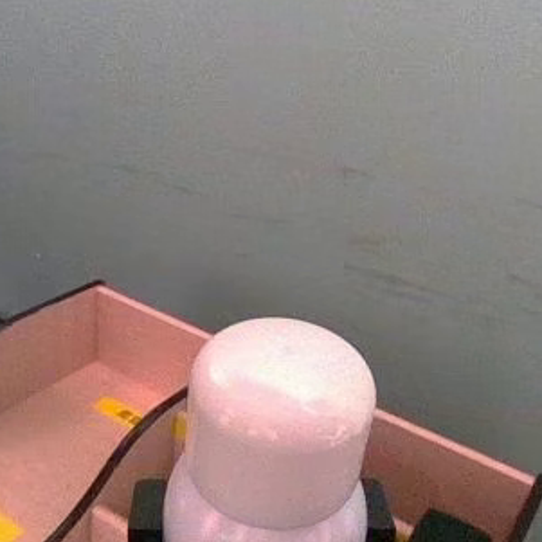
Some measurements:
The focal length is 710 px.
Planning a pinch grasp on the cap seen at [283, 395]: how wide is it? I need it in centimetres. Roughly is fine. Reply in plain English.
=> The cap seen at [283, 395] is roughly 3 cm across.
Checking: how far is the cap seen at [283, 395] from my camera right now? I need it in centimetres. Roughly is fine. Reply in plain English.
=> The depth of the cap seen at [283, 395] is 12 cm.
